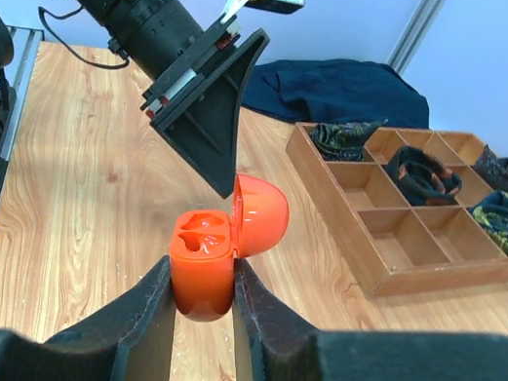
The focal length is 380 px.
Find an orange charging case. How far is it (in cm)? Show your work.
Position in the image: (210, 238)
Opposite edges: (175, 301), (264, 181)
Size in the image = sqrt((264 - 175)^2 + (301 - 181)^2) = 149 px
Actual size ≈ 4.9 cm
Distance = focal length * actual size / size in the image = 380 * 4.9 / 149 = 12.5 cm
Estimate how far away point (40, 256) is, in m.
0.356
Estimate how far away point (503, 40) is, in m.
0.619
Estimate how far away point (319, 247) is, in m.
0.446
